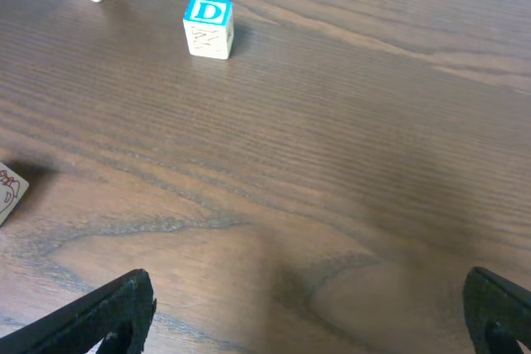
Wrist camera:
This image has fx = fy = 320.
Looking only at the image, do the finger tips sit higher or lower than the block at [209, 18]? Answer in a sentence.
The finger tips are lower in the image.
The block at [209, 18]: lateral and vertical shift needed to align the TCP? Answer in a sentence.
In its own frame, the gripper should go toward the block at [209, 18] by 0.067 m to the left and 0.079 m up.
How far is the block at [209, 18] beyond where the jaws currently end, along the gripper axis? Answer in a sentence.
In the gripper's forward direction, the gap from the tips to the block at [209, 18] measures 0.177 m.
